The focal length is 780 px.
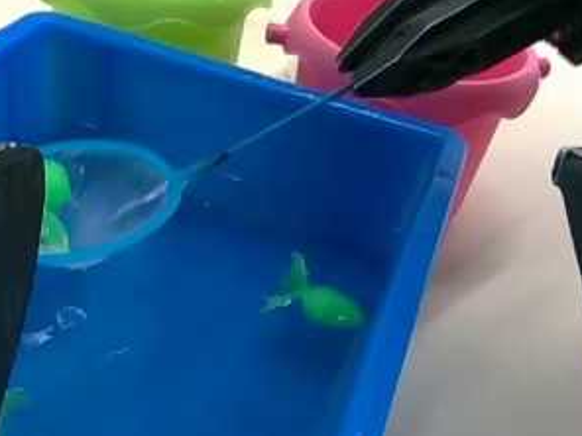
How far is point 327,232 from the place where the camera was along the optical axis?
31.0cm

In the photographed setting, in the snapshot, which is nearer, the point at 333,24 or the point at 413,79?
the point at 413,79

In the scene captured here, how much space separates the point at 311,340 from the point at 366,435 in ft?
0.329

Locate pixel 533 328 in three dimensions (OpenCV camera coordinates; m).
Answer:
(0.099, 0.046, 0.320)

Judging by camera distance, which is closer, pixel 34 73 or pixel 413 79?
pixel 413 79

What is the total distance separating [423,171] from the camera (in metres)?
0.271

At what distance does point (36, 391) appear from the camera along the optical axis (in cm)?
24.1

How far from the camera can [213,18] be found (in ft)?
1.115

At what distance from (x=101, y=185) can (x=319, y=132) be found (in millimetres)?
82

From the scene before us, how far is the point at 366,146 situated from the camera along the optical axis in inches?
10.97

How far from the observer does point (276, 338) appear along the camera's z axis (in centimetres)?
27.4

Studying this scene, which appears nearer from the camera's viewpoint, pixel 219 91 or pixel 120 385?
pixel 120 385

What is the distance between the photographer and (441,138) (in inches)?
10.26

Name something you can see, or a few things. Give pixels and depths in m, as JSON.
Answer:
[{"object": "pink bucket", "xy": [476, 120], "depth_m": 0.282}]

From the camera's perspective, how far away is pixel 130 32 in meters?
0.331

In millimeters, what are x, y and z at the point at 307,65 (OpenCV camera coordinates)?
(6, -61, 309)

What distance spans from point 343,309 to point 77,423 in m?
0.104

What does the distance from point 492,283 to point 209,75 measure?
15.1 cm
